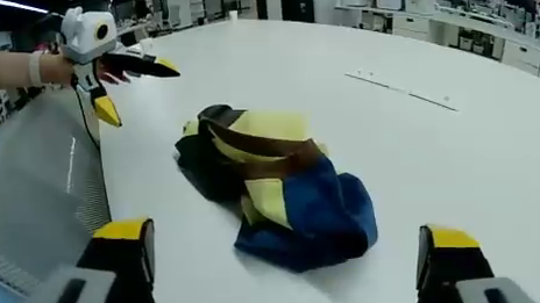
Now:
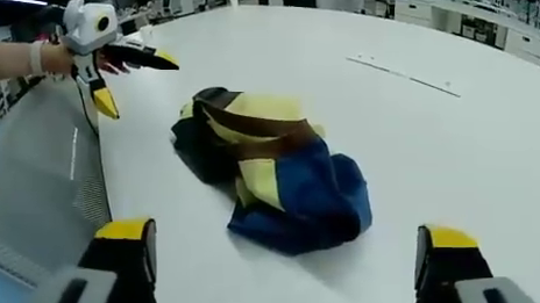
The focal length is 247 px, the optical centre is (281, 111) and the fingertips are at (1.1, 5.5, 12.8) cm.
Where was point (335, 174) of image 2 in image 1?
[342, 193]
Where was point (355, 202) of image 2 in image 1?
[362, 220]
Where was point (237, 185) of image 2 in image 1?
[243, 203]
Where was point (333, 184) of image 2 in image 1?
[339, 202]
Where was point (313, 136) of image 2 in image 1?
[319, 155]
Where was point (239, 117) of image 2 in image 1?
[245, 137]
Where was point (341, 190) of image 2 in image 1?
[347, 209]
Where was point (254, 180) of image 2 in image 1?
[261, 199]
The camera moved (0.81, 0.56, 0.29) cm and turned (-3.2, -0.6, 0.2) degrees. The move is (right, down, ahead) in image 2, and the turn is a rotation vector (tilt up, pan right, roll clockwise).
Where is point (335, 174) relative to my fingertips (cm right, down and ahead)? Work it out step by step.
Match in image 1: (342, 193)
Lens distortion: small
Corrected for the turn = (342, 193) rotated by (3.2, 0.6, -0.2) degrees = (344, 178)
Parallax in x = 344 - 335 = 9 px, too small to triangulate
Depth ≈ 18.9 cm
Right of the camera ≈ 4.3 cm
Down from the camera ≈ 5.1 cm
Offset = (right, down, depth) - fingertips = (4.3, 5.1, 18.9) - (1.1, 5.5, 12.8) = (3.2, -0.4, 6.1) cm
Would the fingertips close on that exact spot? no
